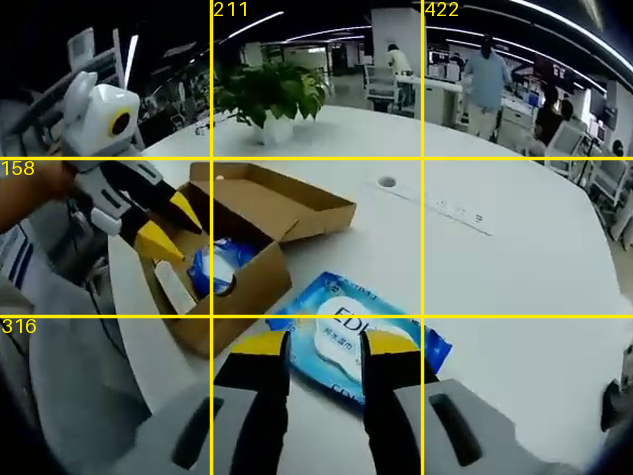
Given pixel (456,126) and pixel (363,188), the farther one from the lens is pixel (456,126).
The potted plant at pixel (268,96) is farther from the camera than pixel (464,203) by 17.6 centimetres.
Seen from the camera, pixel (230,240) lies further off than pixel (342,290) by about 8.0 centimetres.
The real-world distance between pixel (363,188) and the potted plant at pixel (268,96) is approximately 41.3 centimetres.
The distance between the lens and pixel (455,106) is 239.2 centimetres.
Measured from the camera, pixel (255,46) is 445.3 centimetres away.
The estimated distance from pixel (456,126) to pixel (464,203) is 295.2 centimetres.
